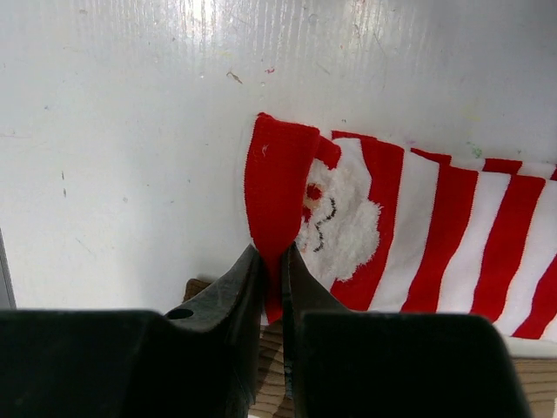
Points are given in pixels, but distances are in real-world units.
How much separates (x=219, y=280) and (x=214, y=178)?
2.55 inches

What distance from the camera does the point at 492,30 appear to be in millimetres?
133

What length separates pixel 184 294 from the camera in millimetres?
168

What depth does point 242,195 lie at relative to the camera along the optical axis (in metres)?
0.155

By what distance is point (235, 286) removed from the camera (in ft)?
0.306

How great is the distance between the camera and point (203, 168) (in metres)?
0.151

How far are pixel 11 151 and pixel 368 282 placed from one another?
16.8 centimetres

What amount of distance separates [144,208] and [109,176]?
2.1 centimetres

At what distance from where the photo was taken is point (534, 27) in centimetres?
13.3

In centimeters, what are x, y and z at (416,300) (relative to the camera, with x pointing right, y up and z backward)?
(6.1, -4.3, -15.8)

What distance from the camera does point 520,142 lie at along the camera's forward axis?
0.147 metres

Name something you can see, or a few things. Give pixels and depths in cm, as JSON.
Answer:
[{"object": "red-and-white sock", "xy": [435, 234], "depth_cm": 14.7}]

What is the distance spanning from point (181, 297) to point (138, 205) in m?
0.051

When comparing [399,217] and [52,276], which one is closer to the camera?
[399,217]

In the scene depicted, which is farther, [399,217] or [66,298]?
[66,298]

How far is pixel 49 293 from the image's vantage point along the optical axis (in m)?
0.172

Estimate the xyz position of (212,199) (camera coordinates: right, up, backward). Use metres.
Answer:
(-0.033, 0.003, -0.156)

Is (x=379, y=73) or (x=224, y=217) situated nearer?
(x=379, y=73)
